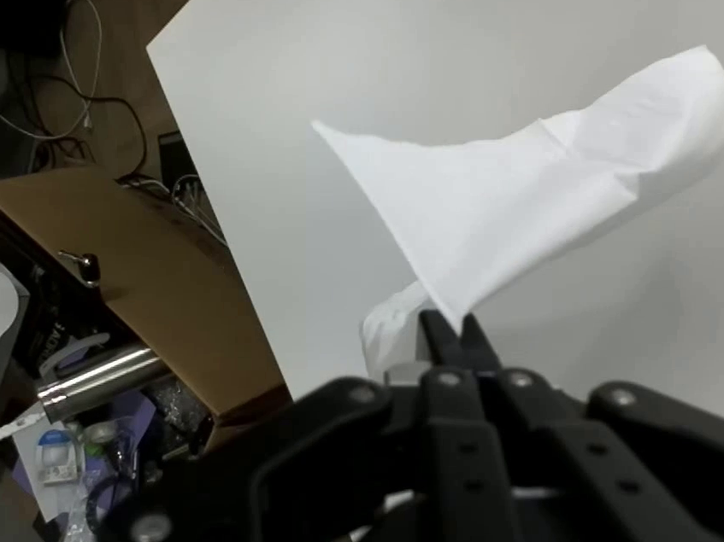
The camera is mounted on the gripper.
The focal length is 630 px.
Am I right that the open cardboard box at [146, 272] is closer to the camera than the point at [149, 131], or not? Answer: Yes
